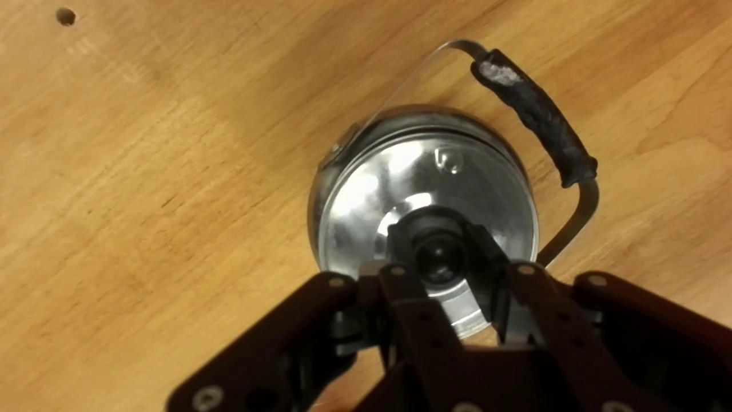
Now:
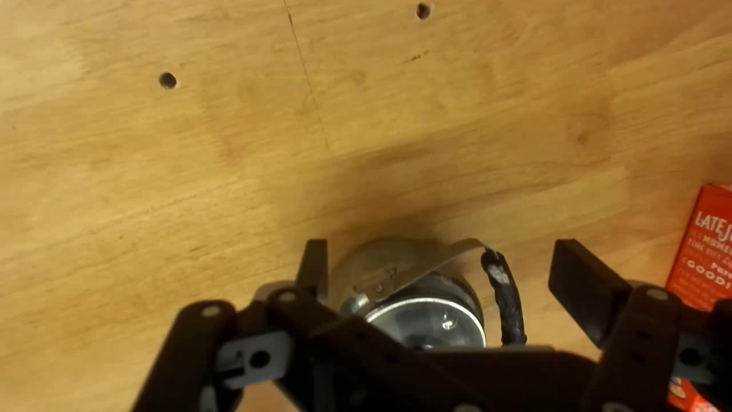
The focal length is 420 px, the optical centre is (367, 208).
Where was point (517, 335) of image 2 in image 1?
[575, 156]
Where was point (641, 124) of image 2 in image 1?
out of view
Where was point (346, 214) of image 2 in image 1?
[314, 105]
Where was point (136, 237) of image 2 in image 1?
[104, 207]
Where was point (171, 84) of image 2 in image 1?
[71, 19]
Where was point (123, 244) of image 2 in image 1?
[95, 219]
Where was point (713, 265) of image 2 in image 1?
out of view
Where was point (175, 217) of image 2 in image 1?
[132, 170]
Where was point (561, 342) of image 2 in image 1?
[689, 194]
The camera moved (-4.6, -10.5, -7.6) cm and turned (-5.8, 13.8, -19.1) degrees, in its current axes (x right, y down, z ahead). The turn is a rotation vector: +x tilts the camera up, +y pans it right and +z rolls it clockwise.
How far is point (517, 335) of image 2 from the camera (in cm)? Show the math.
Match in image 1: (575, 156)
Lens distortion: small
Without the rotation = (575, 156) rotated by (5.8, -13.8, 19.1) degrees = (475, 169)
Parallax in y = 169 - 335 = -166 px
Pixels from centre = 169 - 208 = -39 px
Depth = (focal length × move down - pixels from centre × move ahead) / parallax = (420 × (-10.5) - (-39) × (-7.6)) / (-166) = (-4410 - 296.4) / (-166) = -4706.4 / (-166) = 28.4 cm
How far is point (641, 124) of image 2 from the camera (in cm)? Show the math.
Match in image 1: out of view, so can't triangulate
Depth by eye ≈ 31.4 cm
